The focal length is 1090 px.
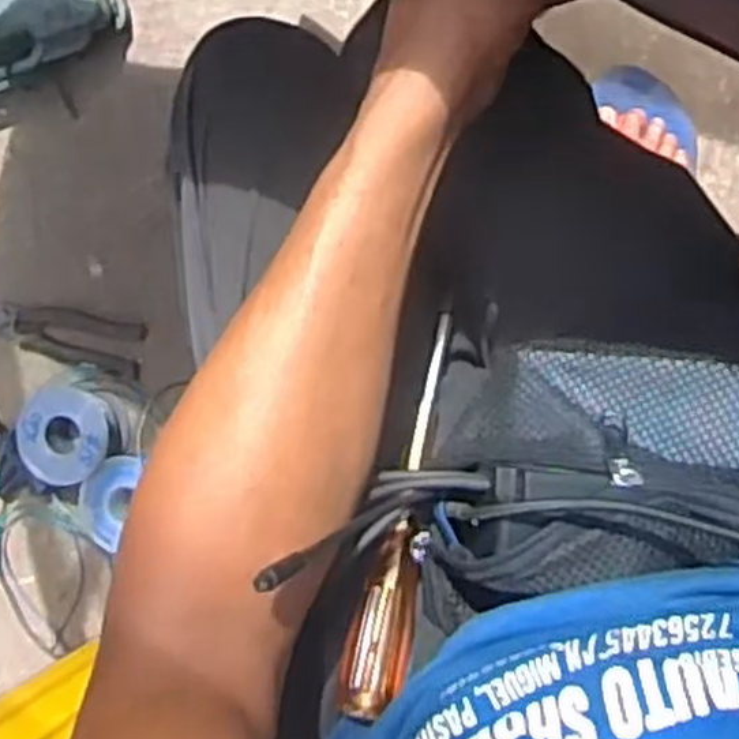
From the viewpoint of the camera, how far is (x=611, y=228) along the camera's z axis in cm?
78.2

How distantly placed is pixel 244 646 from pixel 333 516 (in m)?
0.07

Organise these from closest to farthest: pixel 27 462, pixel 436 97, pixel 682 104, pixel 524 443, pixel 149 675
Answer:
pixel 149 675, pixel 436 97, pixel 524 443, pixel 682 104, pixel 27 462

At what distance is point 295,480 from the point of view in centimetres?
41.7

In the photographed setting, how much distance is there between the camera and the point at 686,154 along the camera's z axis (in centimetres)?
99.4

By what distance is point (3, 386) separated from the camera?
116.4 cm

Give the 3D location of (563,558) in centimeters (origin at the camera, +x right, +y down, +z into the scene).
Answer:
(7.9, 7.7, 44.6)

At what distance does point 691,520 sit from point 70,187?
84.8 centimetres

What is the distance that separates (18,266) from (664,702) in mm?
916

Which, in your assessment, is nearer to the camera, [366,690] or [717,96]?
[366,690]

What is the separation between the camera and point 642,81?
100.3cm

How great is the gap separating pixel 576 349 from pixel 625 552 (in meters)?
0.09

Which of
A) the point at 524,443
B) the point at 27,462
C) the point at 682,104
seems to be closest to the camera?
the point at 524,443

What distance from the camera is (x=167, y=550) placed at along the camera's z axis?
0.40m

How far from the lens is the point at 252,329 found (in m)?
0.42

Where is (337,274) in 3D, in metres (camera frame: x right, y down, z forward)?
(-0.012, -0.037, 0.420)

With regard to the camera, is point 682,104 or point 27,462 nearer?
point 682,104

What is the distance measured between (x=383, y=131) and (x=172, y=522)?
0.550 ft

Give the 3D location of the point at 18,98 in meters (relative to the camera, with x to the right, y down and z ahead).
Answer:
(-0.365, -0.281, 1.125)

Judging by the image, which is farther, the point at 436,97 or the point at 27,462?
the point at 27,462

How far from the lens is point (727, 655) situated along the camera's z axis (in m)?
0.40

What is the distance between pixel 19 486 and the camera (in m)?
1.15

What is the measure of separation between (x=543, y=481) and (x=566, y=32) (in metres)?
0.68
